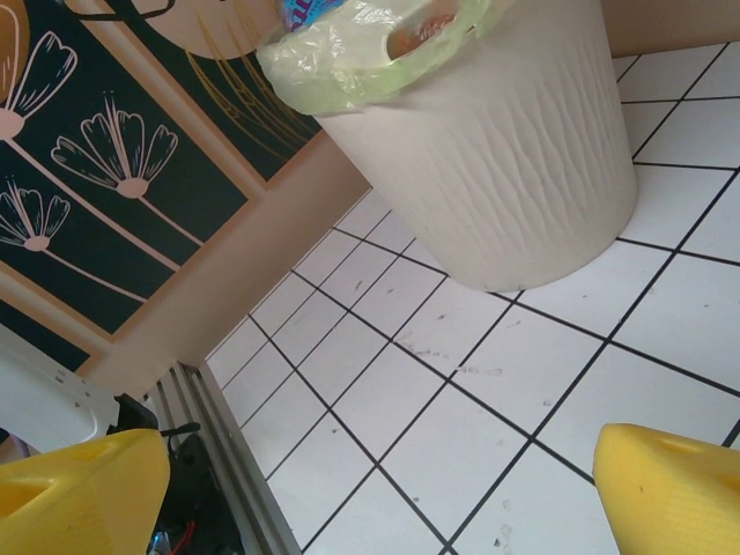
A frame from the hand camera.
1. Point (145, 59) and point (503, 155): which is further from the camera?
Point (145, 59).
2. Find the depth of the bin at pixel (509, 150). Measure in meters.
0.331 m.
3. Need the closer of point (355, 280) and point (198, 342) to the camera.
Point (355, 280).
4. the camera and point (305, 212) less than 0.5 m apart?
No.
5. Nearer to camera: point (490, 86), or point (666, 501)?
Point (666, 501).
